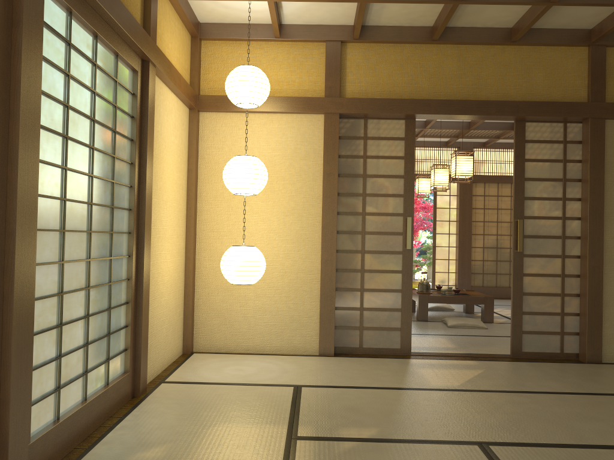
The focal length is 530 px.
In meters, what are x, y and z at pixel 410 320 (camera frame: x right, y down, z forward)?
(0.97, 0.86, 5.01)

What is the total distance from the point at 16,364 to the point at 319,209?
3.22 meters

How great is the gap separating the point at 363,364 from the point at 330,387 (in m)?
0.80

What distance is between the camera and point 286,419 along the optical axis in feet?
10.2

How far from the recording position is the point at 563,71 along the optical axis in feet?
16.1

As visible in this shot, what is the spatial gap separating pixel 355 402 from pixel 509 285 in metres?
7.62

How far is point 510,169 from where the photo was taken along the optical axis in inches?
403

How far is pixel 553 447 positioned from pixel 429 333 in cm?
334

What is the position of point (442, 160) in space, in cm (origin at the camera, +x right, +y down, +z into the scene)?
(261, -134, 1025)

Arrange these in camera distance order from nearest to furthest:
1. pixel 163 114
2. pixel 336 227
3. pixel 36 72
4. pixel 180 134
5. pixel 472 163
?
pixel 36 72 → pixel 163 114 → pixel 180 134 → pixel 336 227 → pixel 472 163

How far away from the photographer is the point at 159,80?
3.95m

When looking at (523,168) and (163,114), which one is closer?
(163,114)

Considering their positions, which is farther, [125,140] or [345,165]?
[345,165]

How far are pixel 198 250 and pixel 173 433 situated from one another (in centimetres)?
230

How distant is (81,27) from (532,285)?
14.1ft

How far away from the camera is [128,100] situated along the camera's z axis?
337 cm

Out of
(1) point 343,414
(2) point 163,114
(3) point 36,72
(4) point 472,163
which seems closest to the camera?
(3) point 36,72

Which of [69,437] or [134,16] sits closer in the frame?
[69,437]

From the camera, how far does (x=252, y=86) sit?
4109 mm

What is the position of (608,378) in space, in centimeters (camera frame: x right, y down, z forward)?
(241, 119, 425)

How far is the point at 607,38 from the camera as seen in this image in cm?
483

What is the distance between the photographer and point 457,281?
10150 millimetres

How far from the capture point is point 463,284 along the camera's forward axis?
1011cm
